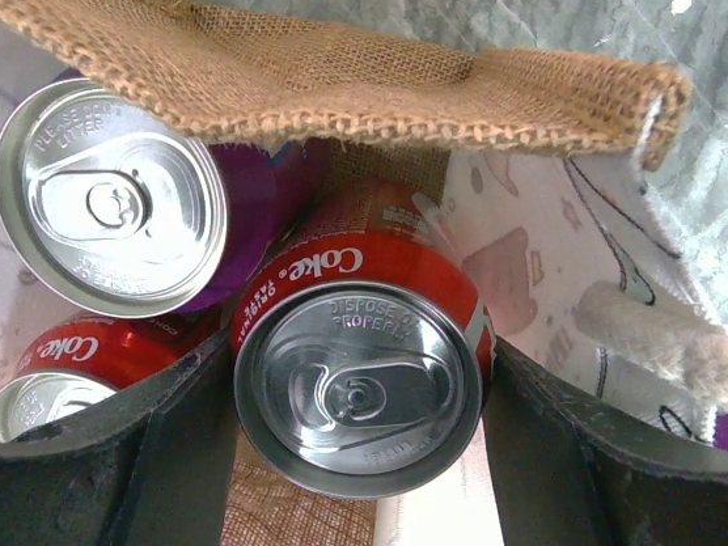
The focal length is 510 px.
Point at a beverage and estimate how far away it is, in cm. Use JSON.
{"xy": [364, 335], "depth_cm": 11.1}
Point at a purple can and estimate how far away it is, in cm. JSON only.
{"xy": [143, 220], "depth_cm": 11.3}
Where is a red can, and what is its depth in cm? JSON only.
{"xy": [93, 355], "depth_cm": 12.8}
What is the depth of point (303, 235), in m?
0.130
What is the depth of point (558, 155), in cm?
6.6
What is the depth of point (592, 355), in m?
0.111
